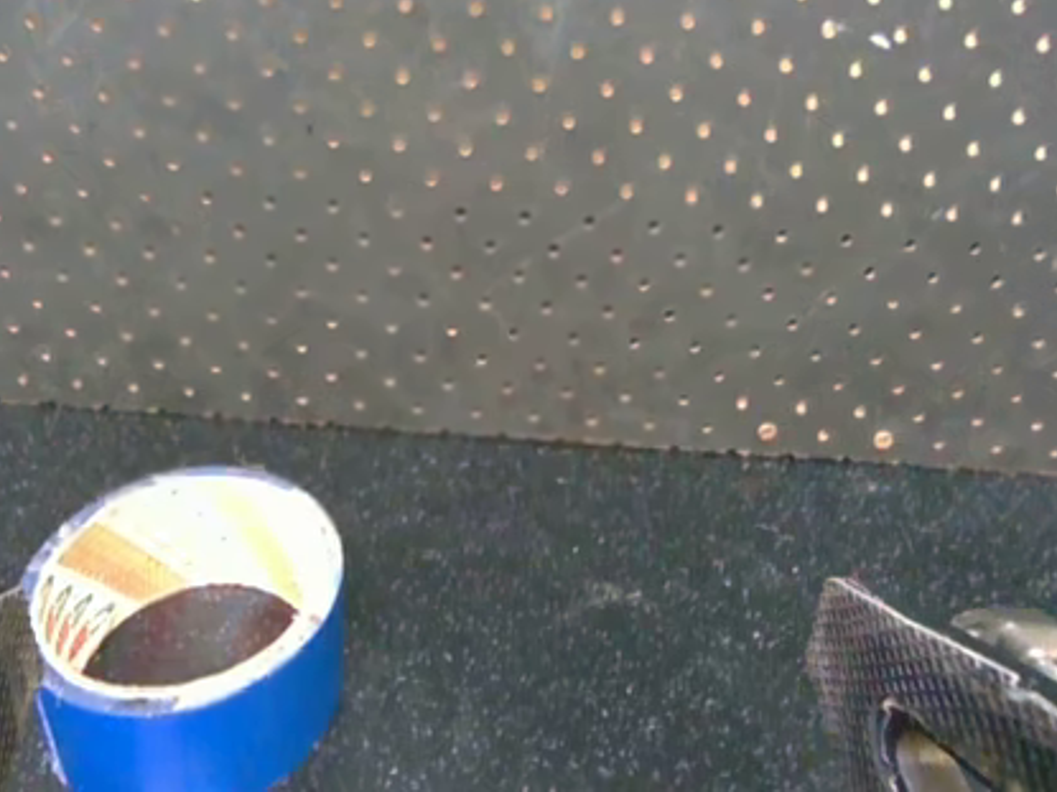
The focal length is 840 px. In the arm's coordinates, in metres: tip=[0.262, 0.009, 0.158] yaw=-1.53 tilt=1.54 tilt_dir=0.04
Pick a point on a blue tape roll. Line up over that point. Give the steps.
Blue tape roll: at (217, 732)
Where the gripper would land: below the image
Offset right in the image ≈ -0.048 m
Offset up in the image ≈ 0.058 m
Image right, in the arm's axes = (cos(yaw), sin(yaw)) = (cos(-1.53), sin(-1.53)) = (0.041, -0.999)
Image up, in the arm's axes = (-sin(yaw), cos(yaw)) = (0.999, 0.041)
Move = offset right * image right + offset up * image up = -0.048 * (0.041, -0.999) + 0.058 * (0.999, 0.041) = (0.056, 0.050) m
New position = tip + move = (0.262, 0.009) + (0.056, 0.050) = (0.318, 0.059) m
Length of the move = sqrt(0.056^2 + 0.050^2) = 0.075 m
Already lined up (within 0.02 m)? 0.075 >= 0.02, so no
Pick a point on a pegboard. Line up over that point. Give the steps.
Pegboard: at (676, 159)
Where the gripper would land: below the image
Offset right in the image ≈ 0.091 m
Offset up in the image ≈ 0.241 m
Image right, in the arm's axes = (cos(yaw), sin(yaw)) = (cos(-1.53), sin(-1.53)) = (0.041, -0.999)
Image up, in the arm's axes = (-sin(yaw), cos(yaw)) = (0.999, 0.041)
Move = offset right * image right + offset up * image up = 0.091 * (0.041, -0.999) + 0.241 * (0.999, 0.041) = (0.244, -0.081) m
New position = tip + move = (0.262, 0.009) + (0.244, -0.081) = (0.506, -0.072) m
Length of the move = sqrt(0.244^2 + (-0.081)^2) = 0.257 m
Already lined up (within 0.02 m)? 0.257 >= 0.02, so no
